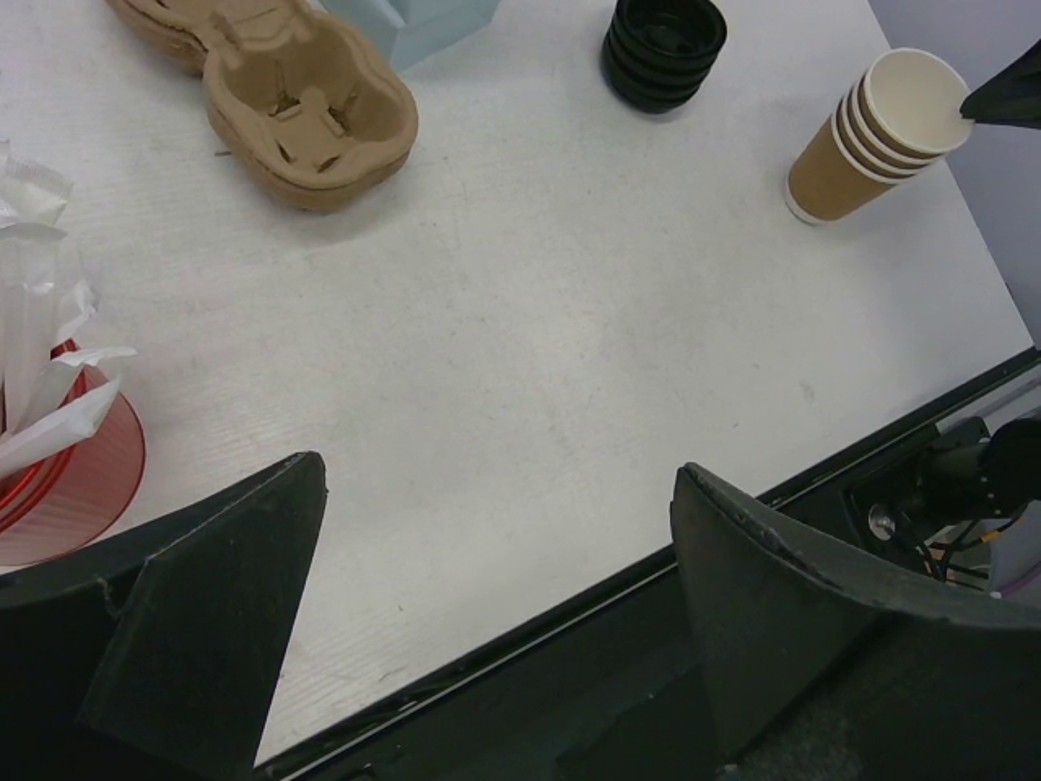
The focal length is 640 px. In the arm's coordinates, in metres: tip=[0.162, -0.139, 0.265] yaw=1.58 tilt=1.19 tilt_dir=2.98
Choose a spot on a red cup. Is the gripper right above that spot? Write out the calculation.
Red cup: at (56, 505)
Going straight down, the gripper lands at: (349, 530)
Error right in the image ≈ -0.123 m
Error up in the image ≈ 0.000 m
Image right, in the arm's axes = (cos(yaw), sin(yaw)) = (cos(1.58), sin(1.58)) = (-0.009, 1.000)
Image up, in the arm's axes = (-sin(yaw), cos(yaw)) = (-1.000, -0.009)
Move = error right * image right + error up * image up = -0.123 * (-0.009, 1.000) + 0.000 * (-1.000, -0.009) = (0.001, -0.123) m
Goal = tip + move = (0.162, -0.139) + (0.001, -0.123) = (0.163, -0.262) m
Distance to move = sqrt(0.001^2 + (-0.123)^2) = 0.123 m
Lined up (within 0.02 m)? 0.123 >= 0.02, so no
